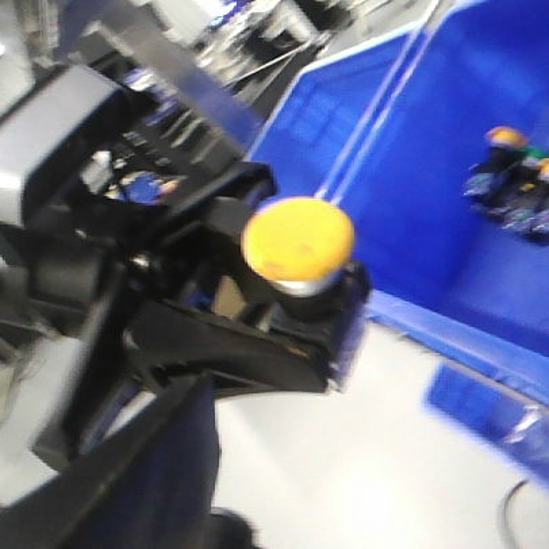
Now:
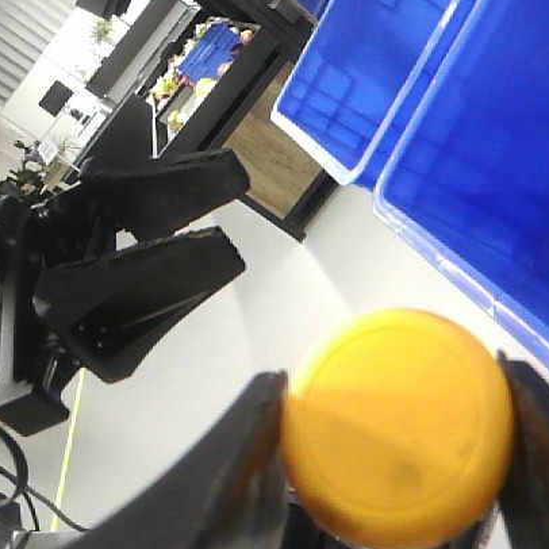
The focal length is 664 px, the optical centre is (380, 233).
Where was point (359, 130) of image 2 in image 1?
hidden
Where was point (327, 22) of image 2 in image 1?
[256, 157]
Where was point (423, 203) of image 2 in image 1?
hidden
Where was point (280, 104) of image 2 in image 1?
hidden
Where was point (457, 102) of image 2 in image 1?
[366, 196]
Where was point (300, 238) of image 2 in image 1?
hidden
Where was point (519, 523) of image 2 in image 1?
on the gripper
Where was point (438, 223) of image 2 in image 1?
hidden
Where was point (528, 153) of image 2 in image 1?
[422, 238]
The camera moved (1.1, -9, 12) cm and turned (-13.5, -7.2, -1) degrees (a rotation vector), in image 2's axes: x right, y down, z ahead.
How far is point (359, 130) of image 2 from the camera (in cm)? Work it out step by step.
Match in image 1: hidden, so can't triangulate
Depth ≈ 102.4 cm
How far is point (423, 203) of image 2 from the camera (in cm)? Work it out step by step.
Match in image 1: hidden, so can't triangulate
Depth ≈ 53.2 cm
